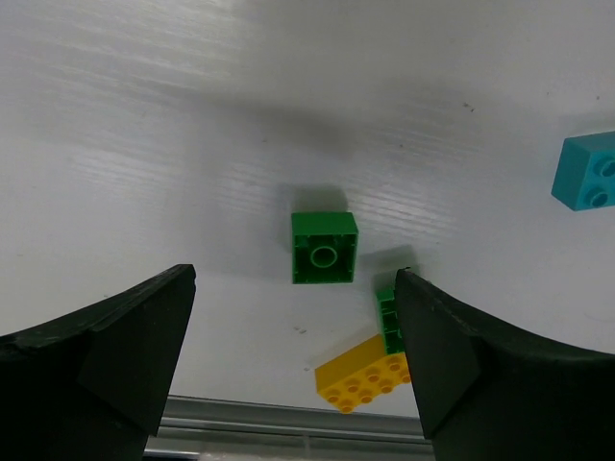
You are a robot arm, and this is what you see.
### After rotating the frame by 180°, which direction from the teal lego seen at column 583, row 184, right or left, would you look to find the green lego seen at column 325, row 237?
Right

### If rows were numbered upward starting from the bottom edge, which of the yellow lego seen at column 363, row 374 or the teal lego seen at column 583, row 184 would be in a lower-numbered row?
The yellow lego

### Shifting the teal lego seen at column 583, row 184 which way, right or left in the camera view, would widen the horizontal gap between it and the green lego seen at column 325, row 237?
Right

### If a banner gradually covered the image from the top down, which of the teal lego seen at column 583, row 184 or the yellow lego seen at column 363, row 374 would be hidden first?
The teal lego

